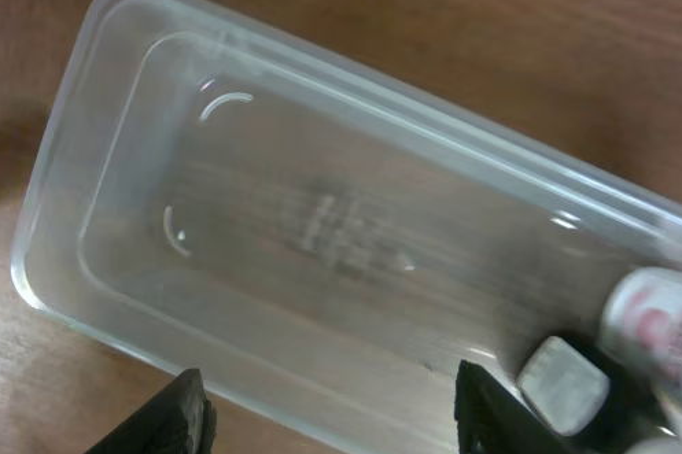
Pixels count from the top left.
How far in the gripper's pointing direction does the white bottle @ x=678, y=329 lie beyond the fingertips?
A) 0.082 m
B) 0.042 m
A)

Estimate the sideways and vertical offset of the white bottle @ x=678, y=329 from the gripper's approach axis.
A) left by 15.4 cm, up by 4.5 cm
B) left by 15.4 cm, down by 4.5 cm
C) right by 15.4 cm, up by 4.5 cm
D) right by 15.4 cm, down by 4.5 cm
D)

